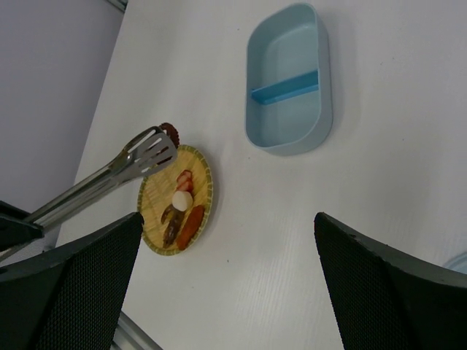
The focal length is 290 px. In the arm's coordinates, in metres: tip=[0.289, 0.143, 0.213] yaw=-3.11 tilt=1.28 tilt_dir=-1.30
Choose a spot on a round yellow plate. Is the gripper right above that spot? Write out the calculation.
Round yellow plate: at (157, 187)
Spot straight below the gripper: (344, 244)
Error right in the picture ≈ -0.304 m
Error up in the picture ≈ 0.113 m
Picture right, in the arm's axes = (cos(yaw), sin(yaw)) = (cos(-3.11), sin(-3.11)) = (-1.000, -0.032)
Picture up, in the arm's axes = (-sin(yaw), cos(yaw)) = (0.032, -1.000)
Move = error right · picture right + error up · picture up = -0.304 · (-1.000, -0.032) + 0.113 · (0.032, -1.000) = (0.308, -0.103) m
Target = tip + move = (0.289, 0.143) + (0.308, -0.103) = (0.597, 0.040) m
Distance to move = √(0.308² + (-0.103)²) = 0.325 m
Lined up (within 0.02 m)? 0.325 ≥ 0.02, so no
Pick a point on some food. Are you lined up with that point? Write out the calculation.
Food: at (195, 218)
Spot straight below the gripper: (344, 244)
Error right in the picture ≈ -0.195 m
Error up in the picture ≈ 0.045 m
Picture right, in the arm's axes = (cos(yaw), sin(yaw)) = (cos(-3.11), sin(-3.11)) = (-1.000, -0.032)
Picture up, in the arm's axes = (-sin(yaw), cos(yaw)) = (0.032, -1.000)
Move = error right · picture right + error up · picture up = -0.195 · (-1.000, -0.032) + 0.045 · (0.032, -1.000) = (0.196, -0.039) m
Target = tip + move = (0.289, 0.143) + (0.196, -0.039) = (0.485, 0.104) m
Distance to move = √(0.196² + (-0.039)²) = 0.200 m
Lined up (within 0.02 m)? 0.200 ≥ 0.02, so no
